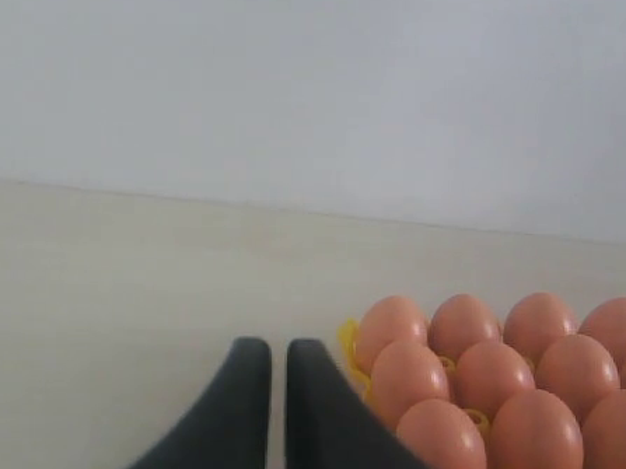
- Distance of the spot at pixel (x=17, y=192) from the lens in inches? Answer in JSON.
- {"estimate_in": 27.3}
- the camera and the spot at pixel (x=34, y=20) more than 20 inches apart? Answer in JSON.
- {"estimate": true}
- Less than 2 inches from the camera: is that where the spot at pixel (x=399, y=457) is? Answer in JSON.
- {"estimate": false}
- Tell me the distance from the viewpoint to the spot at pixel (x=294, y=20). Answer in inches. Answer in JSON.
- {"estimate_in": 24.6}
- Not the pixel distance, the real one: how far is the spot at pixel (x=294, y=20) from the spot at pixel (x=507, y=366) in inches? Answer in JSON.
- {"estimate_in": 14.9}
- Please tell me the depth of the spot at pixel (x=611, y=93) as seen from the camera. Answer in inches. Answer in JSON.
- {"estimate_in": 26.0}
